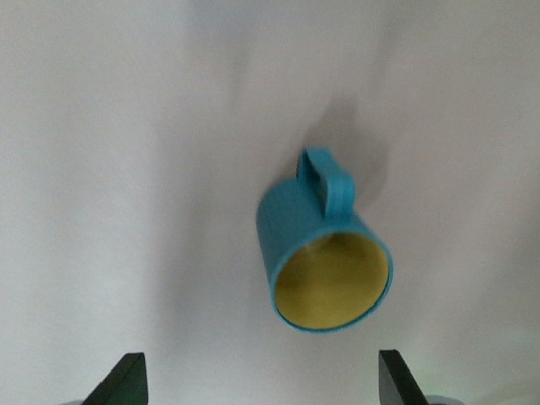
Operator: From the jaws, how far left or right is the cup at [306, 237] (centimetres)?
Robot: Right: 2.1 centimetres.
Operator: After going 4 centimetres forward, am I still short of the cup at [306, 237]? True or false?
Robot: True.
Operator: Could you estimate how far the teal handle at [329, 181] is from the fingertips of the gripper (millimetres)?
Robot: 101 millimetres.
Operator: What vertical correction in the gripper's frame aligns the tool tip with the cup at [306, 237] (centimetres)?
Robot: Up: 3.9 centimetres.
